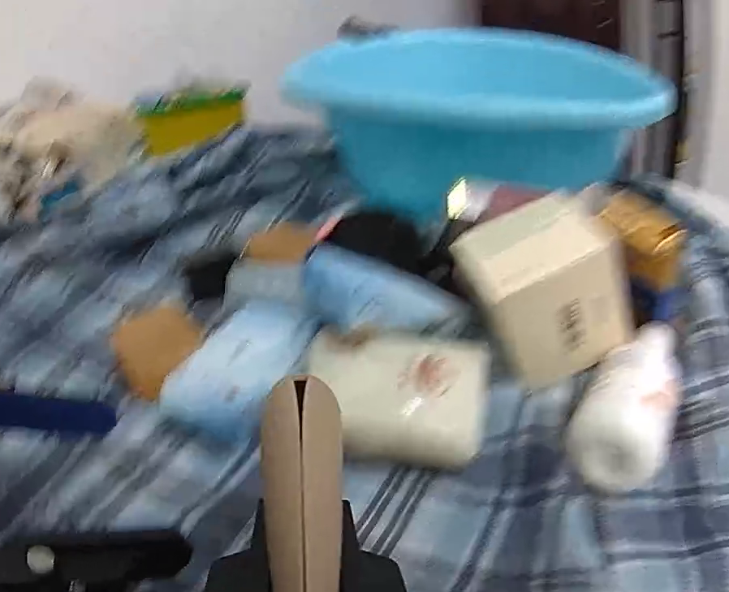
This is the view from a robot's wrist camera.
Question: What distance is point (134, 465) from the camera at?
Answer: 18.8 cm.

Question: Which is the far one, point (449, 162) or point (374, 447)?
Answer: Point (449, 162).

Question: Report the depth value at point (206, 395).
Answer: 19.5 cm.

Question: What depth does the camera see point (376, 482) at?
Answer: 17.9 cm.

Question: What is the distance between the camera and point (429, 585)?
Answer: 14.1 cm.

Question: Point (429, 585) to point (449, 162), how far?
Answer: 23.6 cm.

